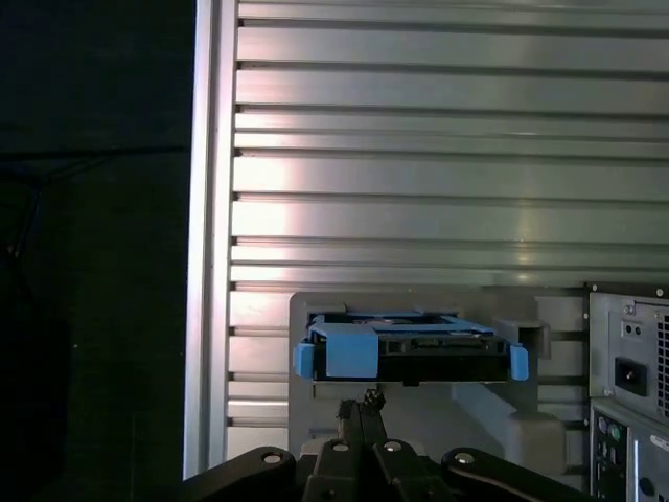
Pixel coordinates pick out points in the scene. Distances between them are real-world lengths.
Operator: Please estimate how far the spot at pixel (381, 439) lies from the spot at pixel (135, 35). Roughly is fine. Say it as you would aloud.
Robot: One hundred forty-four centimetres
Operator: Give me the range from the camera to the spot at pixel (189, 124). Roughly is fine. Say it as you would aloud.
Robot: One hundred twenty centimetres
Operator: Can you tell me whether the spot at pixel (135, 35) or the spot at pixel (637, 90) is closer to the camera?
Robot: The spot at pixel (637, 90)
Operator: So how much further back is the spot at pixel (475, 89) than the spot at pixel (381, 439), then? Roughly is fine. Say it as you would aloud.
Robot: Twenty-four centimetres
